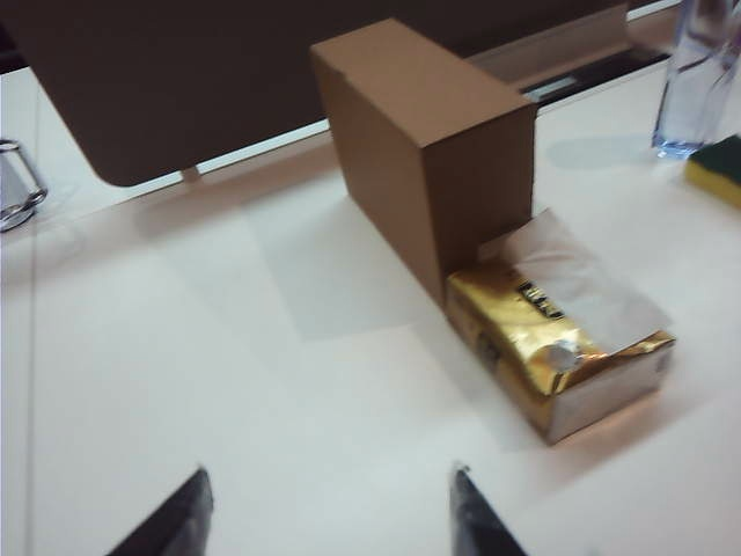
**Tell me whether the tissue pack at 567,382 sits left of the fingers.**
no

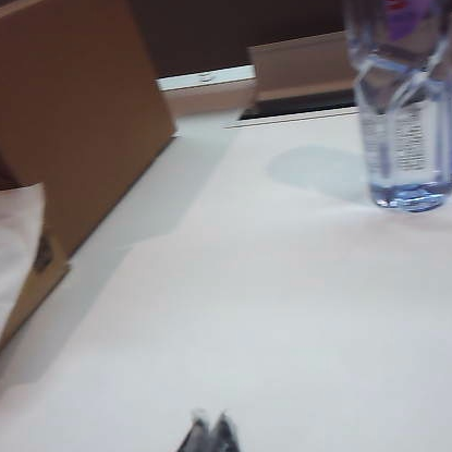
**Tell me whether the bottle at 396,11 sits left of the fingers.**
no

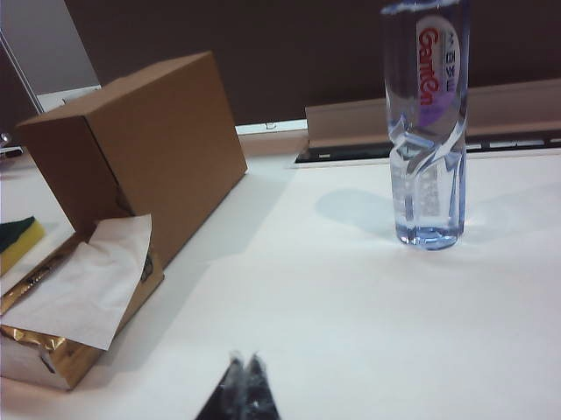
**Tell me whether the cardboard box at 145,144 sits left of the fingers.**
yes

